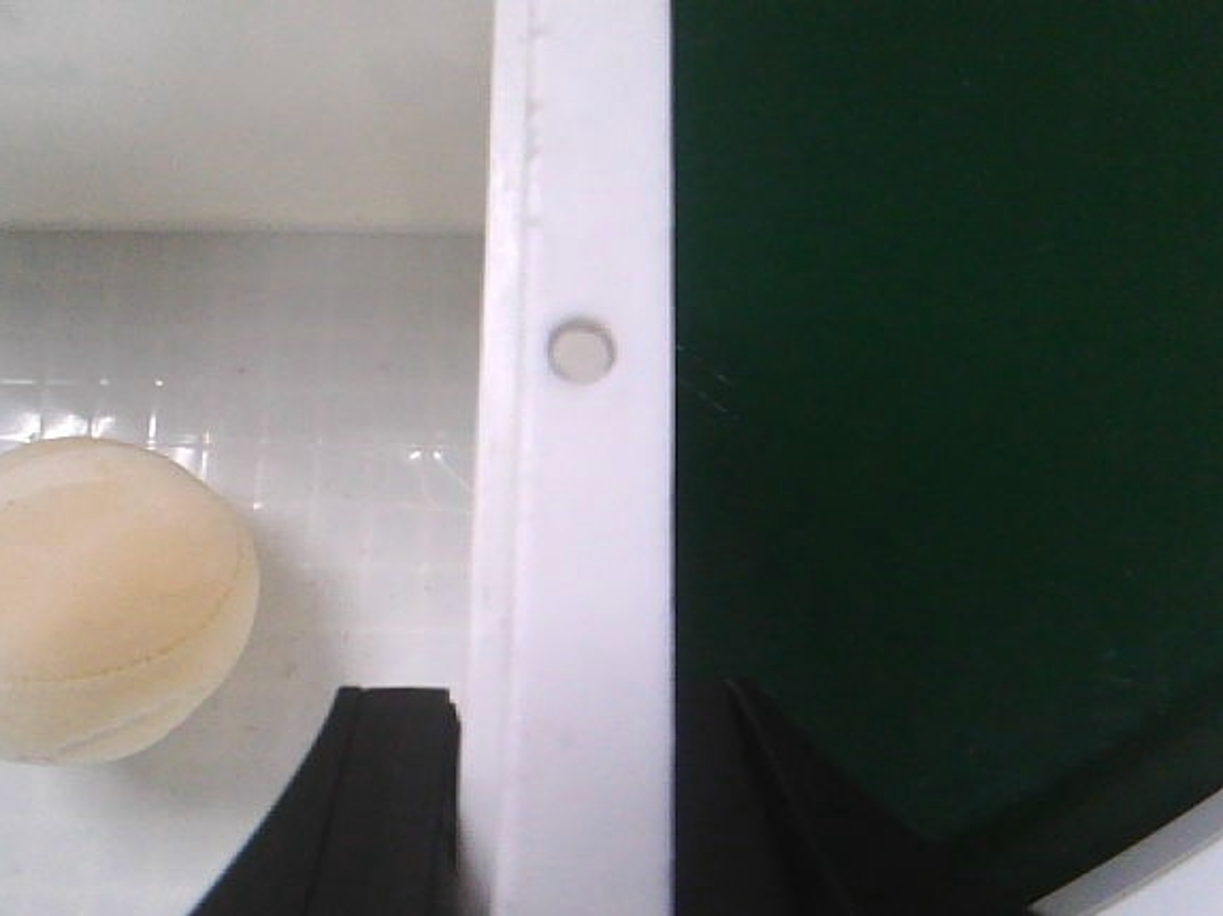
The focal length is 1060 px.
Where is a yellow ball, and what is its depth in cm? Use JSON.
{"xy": [82, 603], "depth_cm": 24.7}
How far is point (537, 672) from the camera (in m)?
0.090
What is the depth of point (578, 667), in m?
0.090
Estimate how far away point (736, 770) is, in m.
0.094
